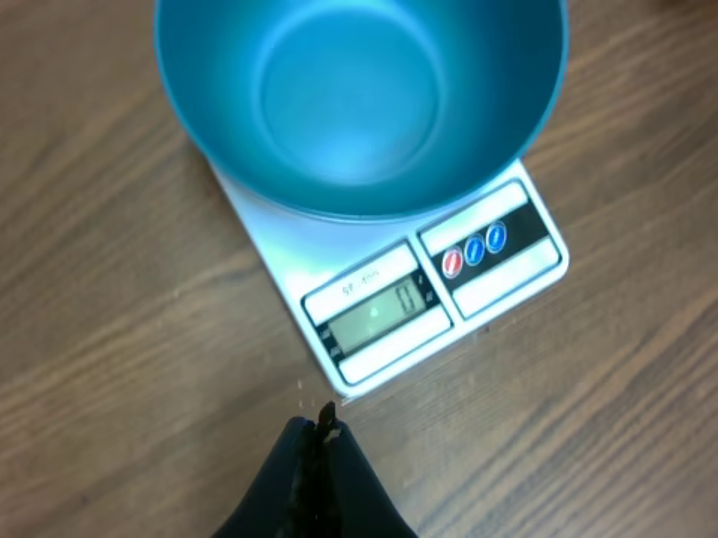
Tell me the distance from the viewpoint to the point at column 518, row 489. Roughly is fine. Tell me briefly.
=> The point at column 518, row 489 sits about 276 mm away.
Pick the farther one: the point at column 687, row 350 or the point at column 461, row 96. Tell me briefly.
=> The point at column 687, row 350 is deeper.
Tell me the distance from the camera to the point at column 30, row 377. Roughly is fine. Tell me briefly.
=> 257 mm, roughly.
Depth estimate for the point at column 599, row 311, please. Roughly is fine. Tell me briefly.
=> 294 mm or so.
